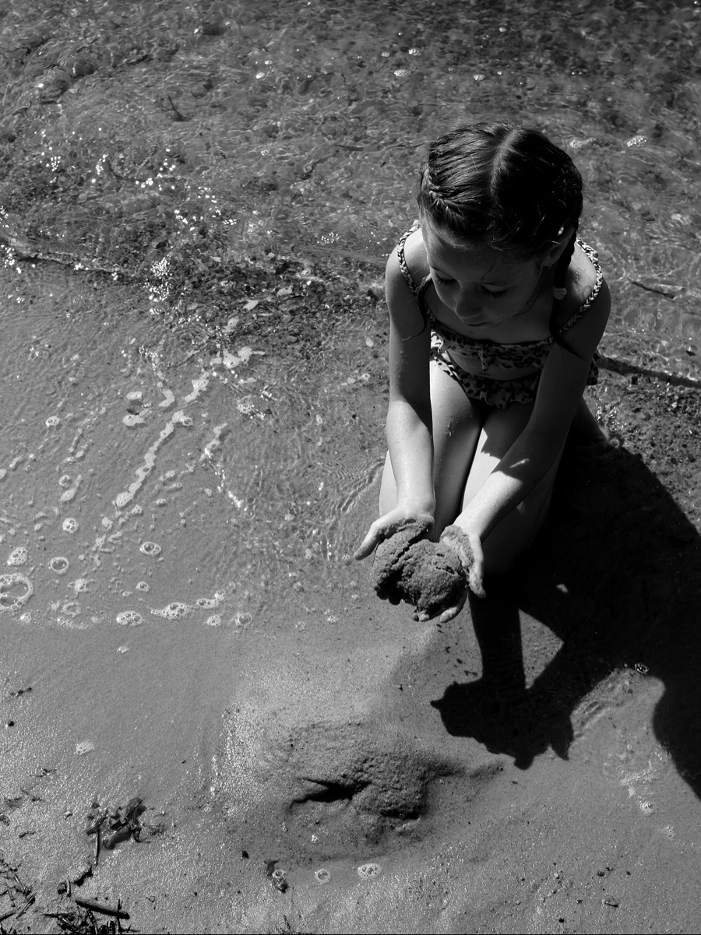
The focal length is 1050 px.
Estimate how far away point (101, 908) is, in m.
2.46
